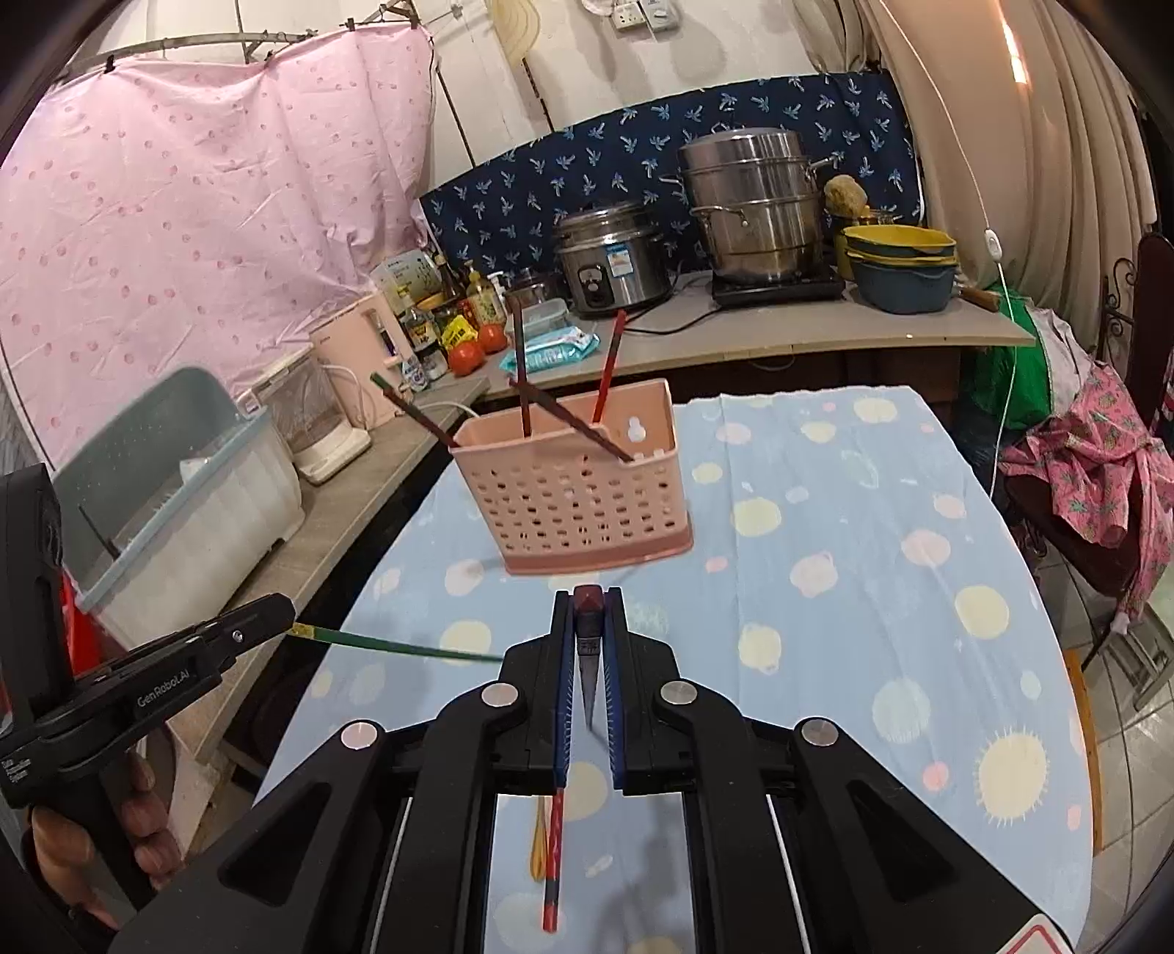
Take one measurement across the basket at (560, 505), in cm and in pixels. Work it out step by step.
Physical size ≈ 17.7 cm
Edges: (476, 502), (679, 465)
Apparent size = √((679 - 476)² + (502 - 465)²) = 206 px
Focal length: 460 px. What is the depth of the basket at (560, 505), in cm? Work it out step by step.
Depth = focal length × physical size / apparent size = 460 × 17.7 / 206 = 39.5 cm
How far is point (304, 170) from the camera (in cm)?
77.0
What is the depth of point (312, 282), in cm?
83.1
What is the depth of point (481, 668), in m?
0.361
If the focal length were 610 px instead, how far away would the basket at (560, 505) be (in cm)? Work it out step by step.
Depth = focal length × physical size / apparent size = 610 × 17.7 / 206 = 52.4 cm
